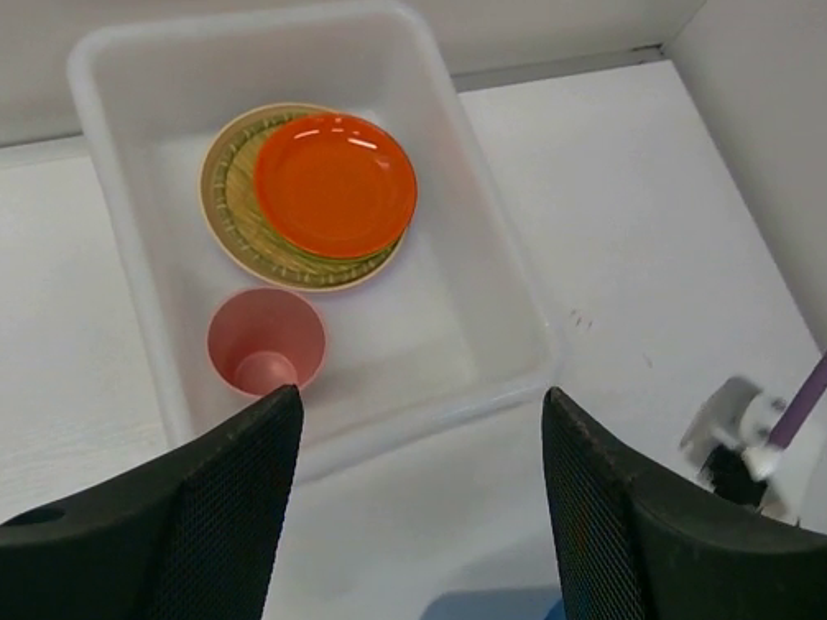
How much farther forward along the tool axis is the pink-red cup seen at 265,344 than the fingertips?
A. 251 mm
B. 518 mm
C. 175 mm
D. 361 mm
A
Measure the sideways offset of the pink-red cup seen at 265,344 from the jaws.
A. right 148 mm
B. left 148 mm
B
